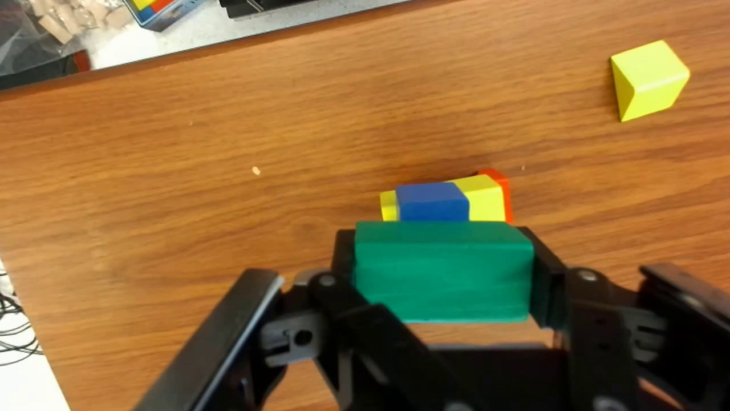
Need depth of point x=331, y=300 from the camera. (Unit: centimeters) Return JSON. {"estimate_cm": 11.1}
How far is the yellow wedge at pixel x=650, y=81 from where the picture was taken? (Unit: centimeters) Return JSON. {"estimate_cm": 22.7}
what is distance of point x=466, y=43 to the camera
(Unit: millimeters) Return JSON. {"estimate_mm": 241}
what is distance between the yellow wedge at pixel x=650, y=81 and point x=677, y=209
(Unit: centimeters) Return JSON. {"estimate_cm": 9.5}
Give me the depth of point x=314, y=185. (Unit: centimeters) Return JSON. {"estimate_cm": 26.9}
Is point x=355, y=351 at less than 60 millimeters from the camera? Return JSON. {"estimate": false}
